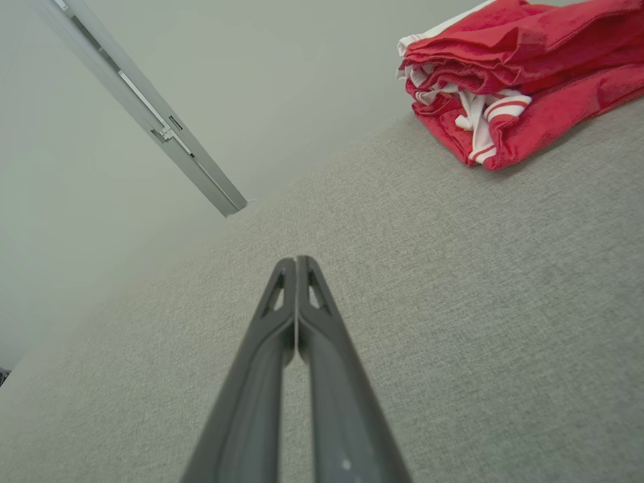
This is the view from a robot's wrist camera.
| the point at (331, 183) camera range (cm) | 37.3 |
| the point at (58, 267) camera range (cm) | 81.7 |
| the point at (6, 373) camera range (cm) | 98.9 |
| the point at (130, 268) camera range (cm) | 85.8 |
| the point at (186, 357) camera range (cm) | 27.9 |
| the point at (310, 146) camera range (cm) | 76.7 |
